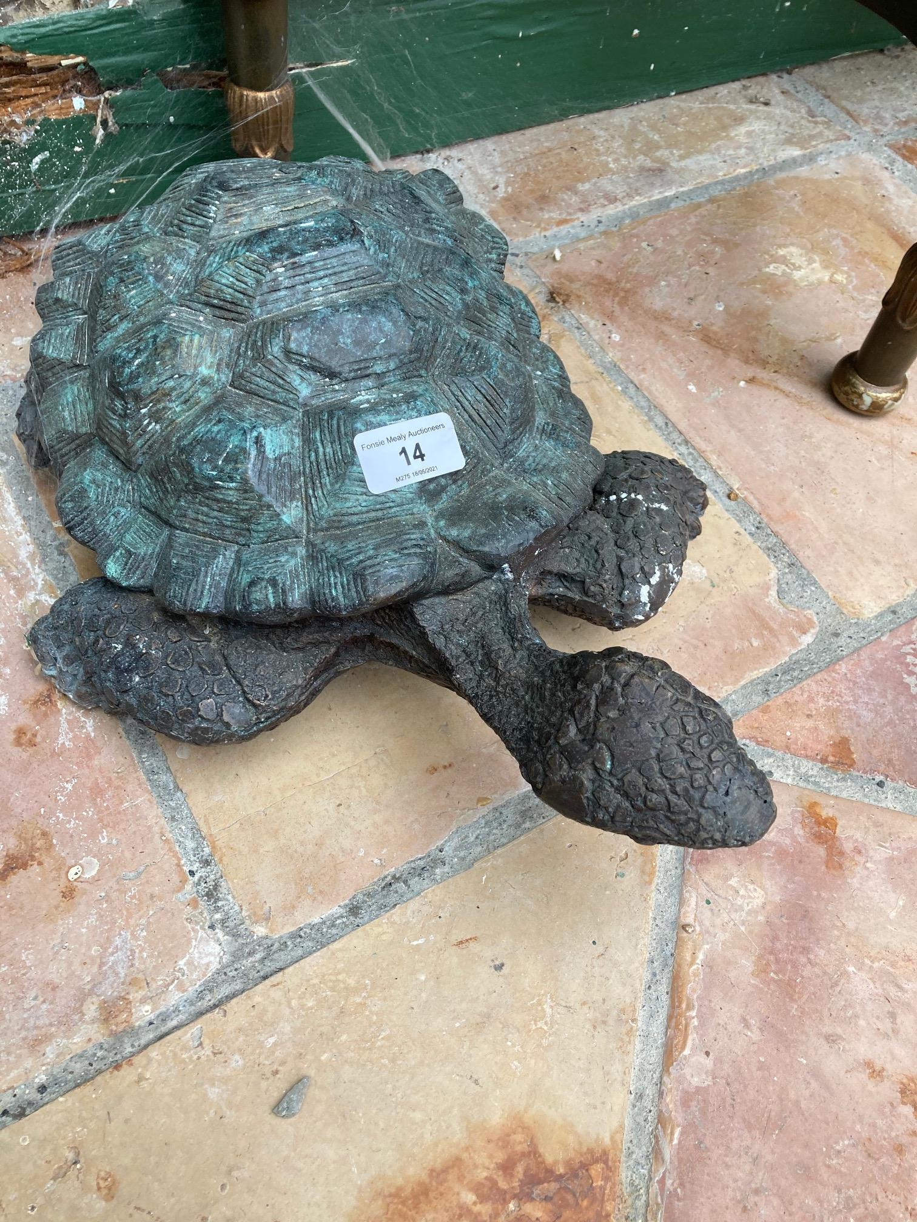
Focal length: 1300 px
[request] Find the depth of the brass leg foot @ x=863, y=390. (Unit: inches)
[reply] From the lens, the brass leg foot @ x=863, y=390 is about 33.1 in away.
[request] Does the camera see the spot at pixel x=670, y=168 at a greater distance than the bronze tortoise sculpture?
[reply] yes
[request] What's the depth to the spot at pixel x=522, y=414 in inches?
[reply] The spot at pixel x=522, y=414 has a depth from the camera of 26.0 in.
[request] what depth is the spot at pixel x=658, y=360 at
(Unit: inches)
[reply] The spot at pixel x=658, y=360 sits 34.2 in from the camera.
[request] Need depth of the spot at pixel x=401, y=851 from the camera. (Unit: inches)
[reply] The scene depth at the spot at pixel x=401, y=851 is 26.3 in.
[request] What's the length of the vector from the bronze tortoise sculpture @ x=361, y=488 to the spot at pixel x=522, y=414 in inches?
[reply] The spot at pixel x=522, y=414 lies at a distance from the bronze tortoise sculpture @ x=361, y=488 of about 4.0 in.
